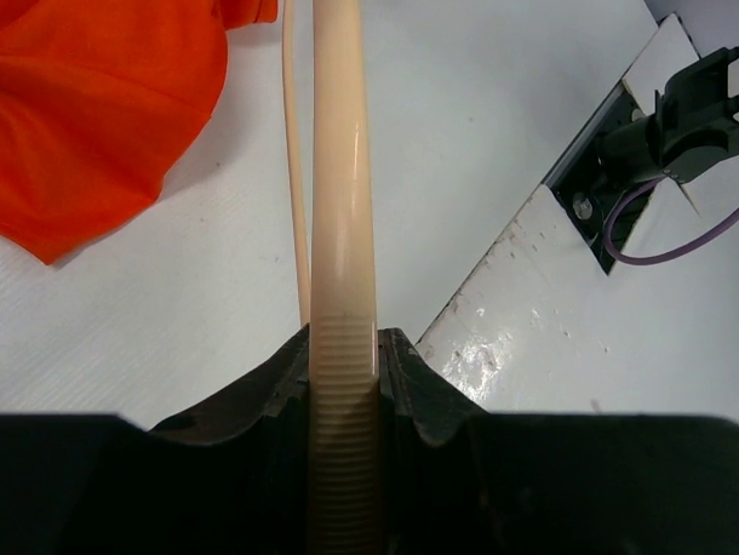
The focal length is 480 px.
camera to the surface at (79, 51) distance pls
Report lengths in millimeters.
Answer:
Approx. 245 mm.
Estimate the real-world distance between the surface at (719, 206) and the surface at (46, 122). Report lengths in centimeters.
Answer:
Approx. 75.0 cm.
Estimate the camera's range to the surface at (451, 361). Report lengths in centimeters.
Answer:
Approx. 38.3 cm.
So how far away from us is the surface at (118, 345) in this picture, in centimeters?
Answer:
Approx. 27.0 cm.
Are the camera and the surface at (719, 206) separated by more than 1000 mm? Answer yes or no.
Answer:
No.
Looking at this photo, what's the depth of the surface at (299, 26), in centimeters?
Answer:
Approx. 35.4 cm.
